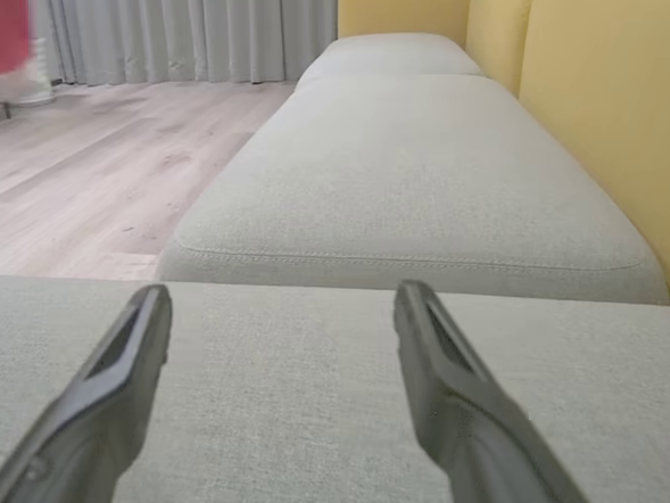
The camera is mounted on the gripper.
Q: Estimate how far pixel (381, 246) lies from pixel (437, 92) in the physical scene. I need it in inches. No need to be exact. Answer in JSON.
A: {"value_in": 28}
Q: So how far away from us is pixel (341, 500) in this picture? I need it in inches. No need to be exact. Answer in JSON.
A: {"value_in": 10}
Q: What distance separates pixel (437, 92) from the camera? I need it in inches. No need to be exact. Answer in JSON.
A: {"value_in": 48}
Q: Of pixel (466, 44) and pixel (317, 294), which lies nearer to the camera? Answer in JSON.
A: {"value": "pixel (317, 294)"}
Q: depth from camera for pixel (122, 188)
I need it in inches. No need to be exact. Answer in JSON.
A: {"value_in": 70}
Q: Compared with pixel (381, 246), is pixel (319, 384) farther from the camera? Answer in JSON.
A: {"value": false}
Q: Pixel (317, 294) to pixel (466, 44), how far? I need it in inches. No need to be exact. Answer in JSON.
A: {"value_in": 89}
